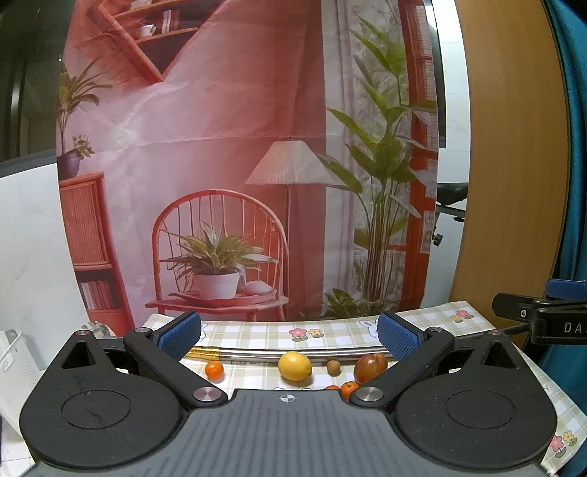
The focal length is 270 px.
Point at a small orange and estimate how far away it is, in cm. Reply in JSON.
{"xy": [215, 368], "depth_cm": 46.1}
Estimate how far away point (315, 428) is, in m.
0.05
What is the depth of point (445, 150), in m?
1.13
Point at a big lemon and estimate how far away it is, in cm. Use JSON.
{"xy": [294, 366], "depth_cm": 45.4}
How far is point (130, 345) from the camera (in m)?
0.08
